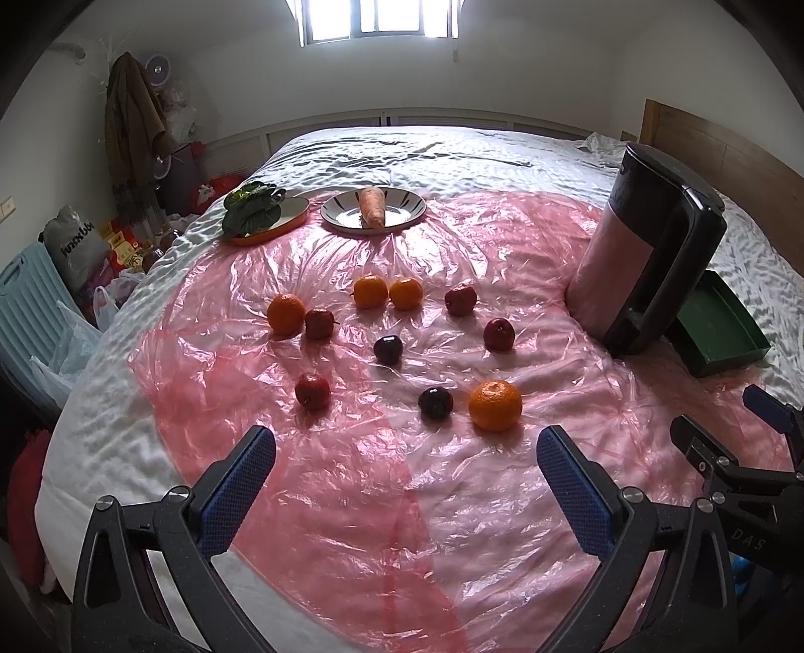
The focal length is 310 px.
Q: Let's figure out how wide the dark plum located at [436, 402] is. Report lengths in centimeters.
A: I'd put it at 2.9 cm.
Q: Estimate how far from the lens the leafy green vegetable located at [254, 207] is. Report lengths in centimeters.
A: The depth is 47.6 cm.
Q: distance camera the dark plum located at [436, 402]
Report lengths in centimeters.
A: It's 24.8 cm away.
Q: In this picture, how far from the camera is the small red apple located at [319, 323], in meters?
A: It's about 0.321 m away.
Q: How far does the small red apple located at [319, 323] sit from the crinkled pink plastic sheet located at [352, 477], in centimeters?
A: The distance is about 17.2 cm.
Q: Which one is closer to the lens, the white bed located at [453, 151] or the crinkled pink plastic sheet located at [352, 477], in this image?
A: The crinkled pink plastic sheet is nearer the lens.
